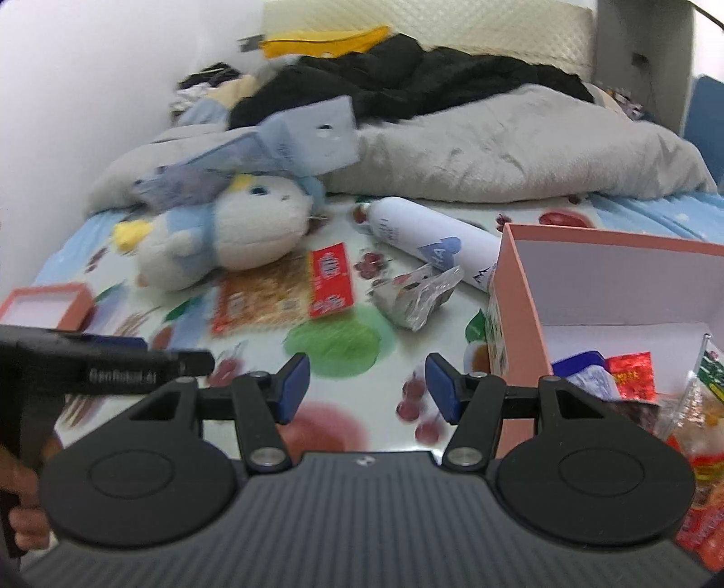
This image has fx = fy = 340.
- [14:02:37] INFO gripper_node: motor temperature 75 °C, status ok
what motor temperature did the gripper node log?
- 75 °C
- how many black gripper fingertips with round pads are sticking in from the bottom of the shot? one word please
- two
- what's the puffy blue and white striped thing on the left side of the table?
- a stuffed toy
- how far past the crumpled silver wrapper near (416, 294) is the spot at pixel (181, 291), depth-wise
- Just about 93mm.
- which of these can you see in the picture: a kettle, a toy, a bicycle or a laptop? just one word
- toy
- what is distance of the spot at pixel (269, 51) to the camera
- I'd estimate 1384mm.
